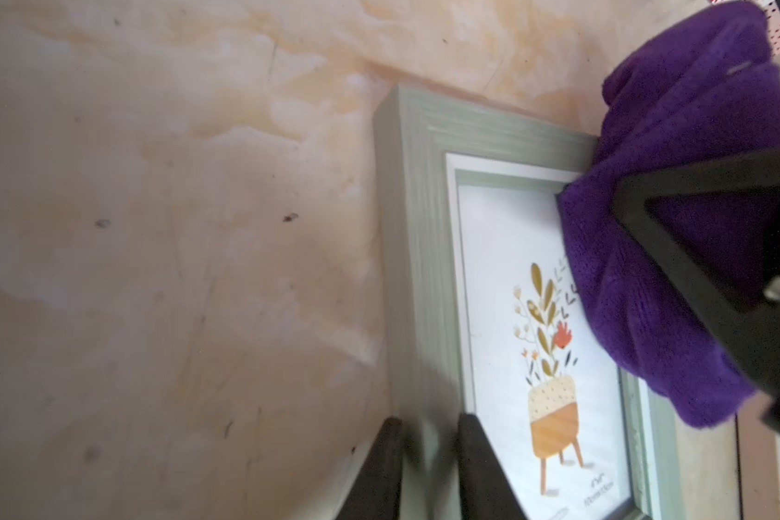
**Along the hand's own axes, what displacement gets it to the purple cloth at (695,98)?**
right by 9.5 cm; up by 8.5 cm; forward by 5.8 cm

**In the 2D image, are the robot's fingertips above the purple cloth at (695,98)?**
no

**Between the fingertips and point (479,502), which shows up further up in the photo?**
the fingertips

